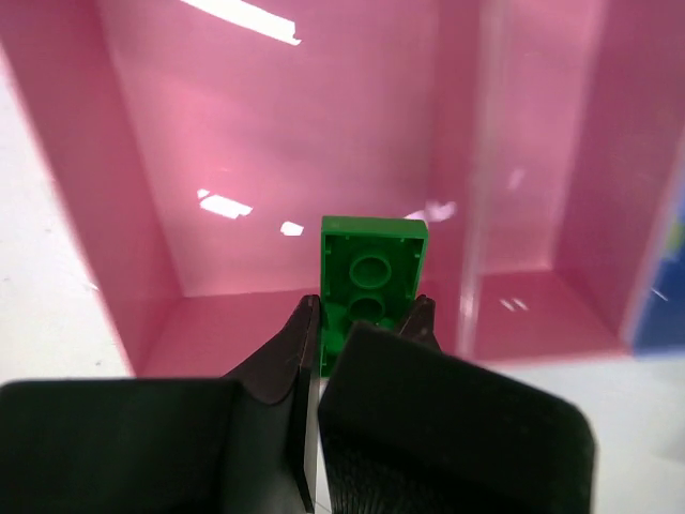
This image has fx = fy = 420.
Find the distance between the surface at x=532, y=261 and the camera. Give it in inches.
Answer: 9.7 in.
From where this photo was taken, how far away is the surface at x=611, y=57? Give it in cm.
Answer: It's 17.9 cm away.
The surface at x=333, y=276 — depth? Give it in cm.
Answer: Close to 13.3 cm.
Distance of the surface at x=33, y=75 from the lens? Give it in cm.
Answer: 13.5 cm.
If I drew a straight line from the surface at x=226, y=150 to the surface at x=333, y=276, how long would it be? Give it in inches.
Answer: Best guess: 4.3 in.
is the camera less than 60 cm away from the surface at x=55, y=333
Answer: yes
